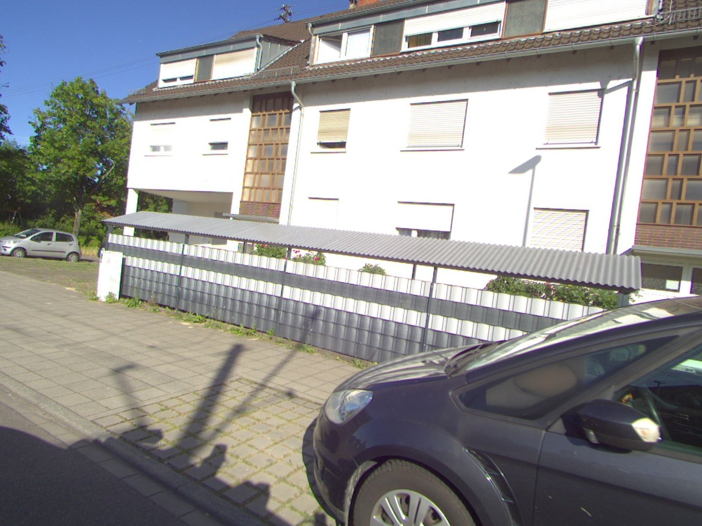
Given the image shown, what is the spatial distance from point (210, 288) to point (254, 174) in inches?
336

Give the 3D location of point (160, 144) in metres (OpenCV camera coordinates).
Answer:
(-8.06, -4.81, 18.62)

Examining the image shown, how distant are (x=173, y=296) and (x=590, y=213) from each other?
9.29m

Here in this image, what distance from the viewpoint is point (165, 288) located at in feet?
28.0

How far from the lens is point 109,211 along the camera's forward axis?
58.8 metres

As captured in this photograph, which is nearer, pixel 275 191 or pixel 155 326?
pixel 155 326

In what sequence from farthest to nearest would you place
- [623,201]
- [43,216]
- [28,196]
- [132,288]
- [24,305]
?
[43,216]
[28,196]
[623,201]
[132,288]
[24,305]

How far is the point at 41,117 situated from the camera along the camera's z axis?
28.1 meters

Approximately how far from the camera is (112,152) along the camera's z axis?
2966cm

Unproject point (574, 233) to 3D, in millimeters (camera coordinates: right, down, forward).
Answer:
(5290, -671, 10192)

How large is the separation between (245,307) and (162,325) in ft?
4.78

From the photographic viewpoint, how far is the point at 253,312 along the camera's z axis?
24.1 ft

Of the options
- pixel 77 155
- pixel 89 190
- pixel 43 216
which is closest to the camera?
pixel 77 155

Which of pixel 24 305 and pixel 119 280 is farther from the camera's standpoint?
pixel 119 280

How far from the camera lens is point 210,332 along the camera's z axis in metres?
7.22

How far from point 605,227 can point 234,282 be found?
8.22 metres

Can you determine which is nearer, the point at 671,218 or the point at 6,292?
the point at 6,292

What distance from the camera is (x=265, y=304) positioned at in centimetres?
721

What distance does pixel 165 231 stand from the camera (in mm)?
8593

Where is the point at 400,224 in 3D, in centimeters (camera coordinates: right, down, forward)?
(144, -107, 1255)

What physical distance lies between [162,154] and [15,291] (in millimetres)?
10536

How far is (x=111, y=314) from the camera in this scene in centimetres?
794

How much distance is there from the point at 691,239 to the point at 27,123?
113 feet
